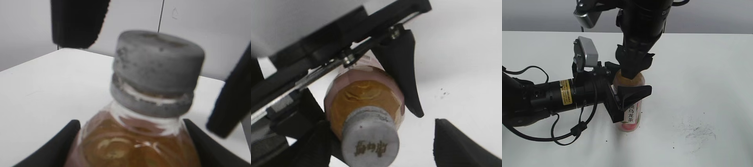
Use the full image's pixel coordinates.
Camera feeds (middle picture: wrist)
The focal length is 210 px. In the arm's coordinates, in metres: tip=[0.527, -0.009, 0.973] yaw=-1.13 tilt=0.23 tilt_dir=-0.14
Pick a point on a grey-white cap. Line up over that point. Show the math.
Grey-white cap: at (370, 144)
Spot straight below the gripper: (384, 136)
Offset right in the image ≈ -0.010 m
Offset up in the image ≈ 0.005 m (as if seen from straight overhead; perspective puts the point's pixel below the landing spot)
Image right, in the arm's axes = (cos(yaw), sin(yaw)) = (cos(-1.13), sin(-1.13)) = (0.427, -0.904)
Image up, in the arm's axes = (-sin(yaw), cos(yaw)) = (0.904, 0.427)
Move = offset right × image right + offset up × image up = -0.010 × (0.427, -0.904) + 0.005 × (0.904, 0.427) = (0.000, 0.011) m
Target = tip + move = (0.527, -0.009) + (0.000, 0.011) = (0.527, 0.002) m
Length of the move = √(0.000² + 0.011²) = 0.011 m
Lined up already (within 0.02 m)? 0.011 < 0.02, so yes
